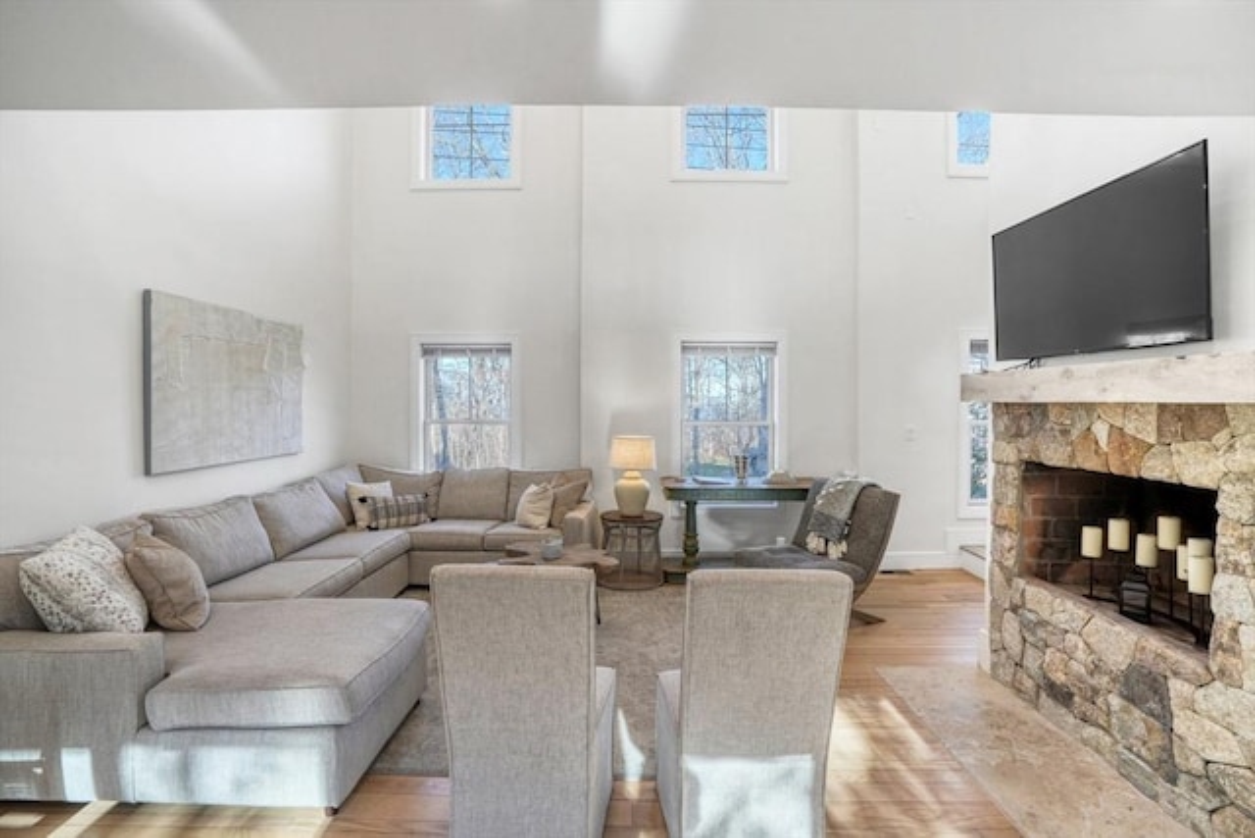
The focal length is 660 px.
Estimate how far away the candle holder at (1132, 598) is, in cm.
263.5
